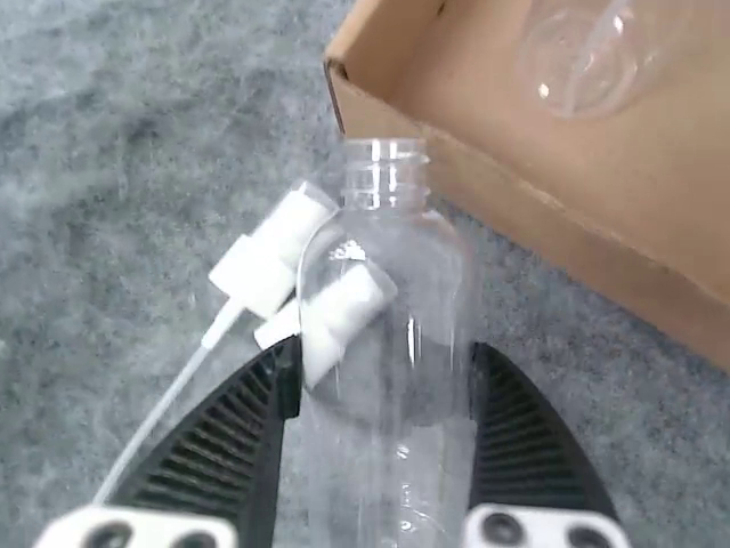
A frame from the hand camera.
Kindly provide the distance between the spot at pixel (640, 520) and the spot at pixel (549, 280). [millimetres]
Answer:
77mm
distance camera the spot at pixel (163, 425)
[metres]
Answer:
0.167m
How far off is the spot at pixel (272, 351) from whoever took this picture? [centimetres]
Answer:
12.3cm
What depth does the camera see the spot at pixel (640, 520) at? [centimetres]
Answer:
15.6cm
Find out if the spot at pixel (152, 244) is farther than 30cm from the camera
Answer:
no
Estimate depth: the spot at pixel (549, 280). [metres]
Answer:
0.167m
